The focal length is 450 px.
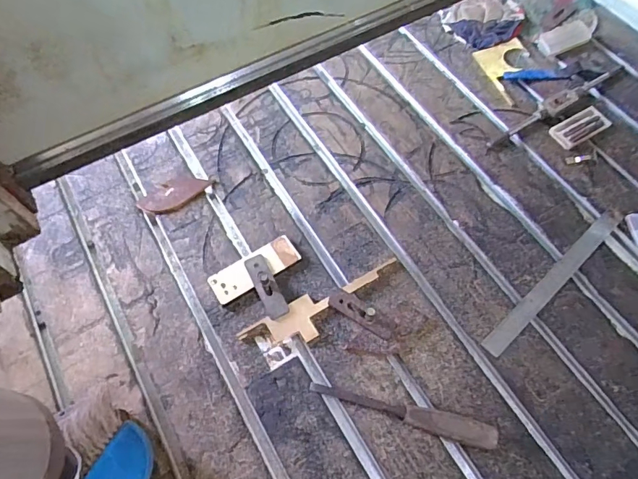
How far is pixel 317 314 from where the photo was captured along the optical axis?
0.634 metres

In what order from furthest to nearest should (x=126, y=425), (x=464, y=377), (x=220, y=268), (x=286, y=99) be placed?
(x=286, y=99) → (x=220, y=268) → (x=464, y=377) → (x=126, y=425)

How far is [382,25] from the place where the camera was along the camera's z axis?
16.69 inches

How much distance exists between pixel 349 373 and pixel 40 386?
0.409m

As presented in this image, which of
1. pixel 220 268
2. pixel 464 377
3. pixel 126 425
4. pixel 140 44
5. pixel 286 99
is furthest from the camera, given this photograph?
pixel 286 99

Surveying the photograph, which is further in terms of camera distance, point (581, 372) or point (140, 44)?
point (581, 372)

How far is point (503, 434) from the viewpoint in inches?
21.83

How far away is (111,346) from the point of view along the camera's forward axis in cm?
61.4

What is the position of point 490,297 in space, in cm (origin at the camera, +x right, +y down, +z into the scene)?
(24.6, 8.4, 64.0)

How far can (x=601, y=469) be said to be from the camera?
1.771 ft

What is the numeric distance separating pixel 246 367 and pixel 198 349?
0.072 metres

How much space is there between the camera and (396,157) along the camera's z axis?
76.1cm

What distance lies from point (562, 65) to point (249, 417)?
826 millimetres

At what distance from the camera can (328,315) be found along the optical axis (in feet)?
2.076

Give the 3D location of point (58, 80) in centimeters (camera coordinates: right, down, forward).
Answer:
(-18.6, -11.3, 31.8)

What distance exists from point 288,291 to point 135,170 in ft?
1.129

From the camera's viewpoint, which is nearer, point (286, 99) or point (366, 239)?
point (366, 239)

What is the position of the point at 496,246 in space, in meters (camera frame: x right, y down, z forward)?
(0.270, 0.010, 0.677)

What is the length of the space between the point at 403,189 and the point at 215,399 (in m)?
0.422

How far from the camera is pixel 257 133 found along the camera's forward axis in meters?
0.785

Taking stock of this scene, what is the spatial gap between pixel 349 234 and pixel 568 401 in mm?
367

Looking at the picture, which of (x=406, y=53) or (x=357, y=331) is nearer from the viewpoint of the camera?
(x=357, y=331)

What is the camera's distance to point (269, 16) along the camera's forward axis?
367 millimetres
